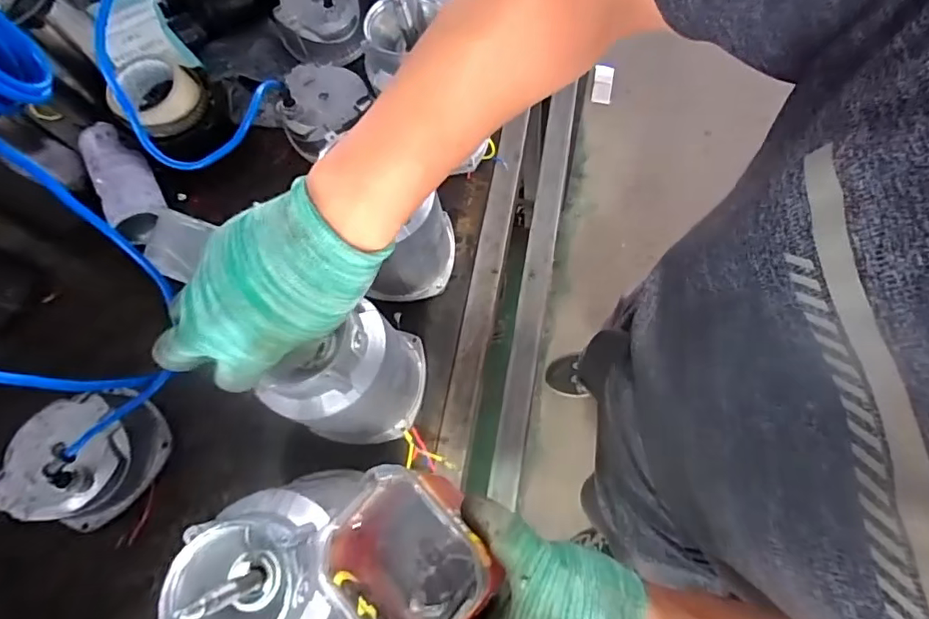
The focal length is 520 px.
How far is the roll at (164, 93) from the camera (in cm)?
66.8
